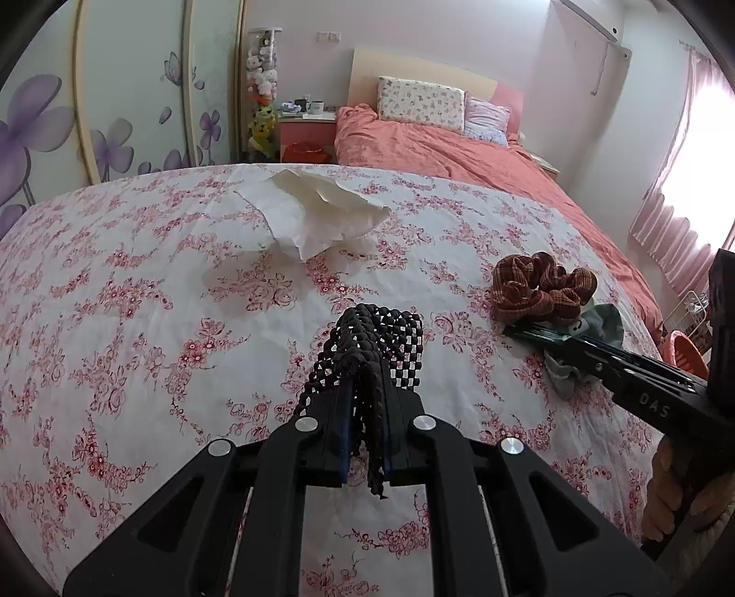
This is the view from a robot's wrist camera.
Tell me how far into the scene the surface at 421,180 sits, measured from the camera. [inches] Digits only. 15.0
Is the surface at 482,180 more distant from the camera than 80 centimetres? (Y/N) Y.
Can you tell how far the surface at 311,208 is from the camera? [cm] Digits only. 19.8
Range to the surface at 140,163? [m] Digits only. 0.825
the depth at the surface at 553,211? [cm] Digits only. 42.0
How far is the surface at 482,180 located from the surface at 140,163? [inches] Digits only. 62.2
